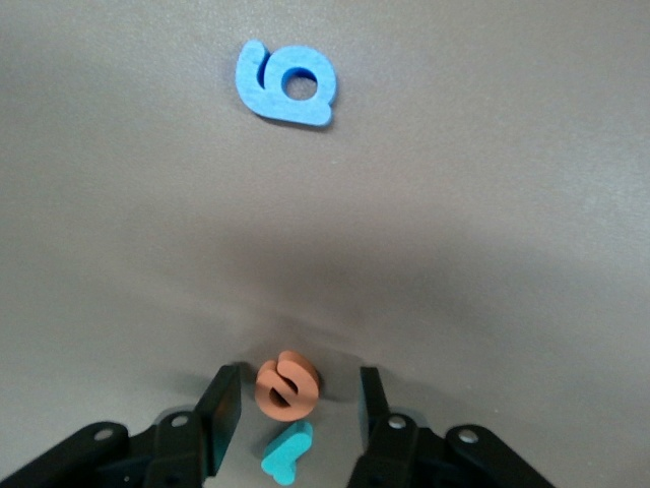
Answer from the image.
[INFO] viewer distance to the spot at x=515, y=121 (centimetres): 14
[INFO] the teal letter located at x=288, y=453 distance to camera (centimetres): 16
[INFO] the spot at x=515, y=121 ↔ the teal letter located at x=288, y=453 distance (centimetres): 16
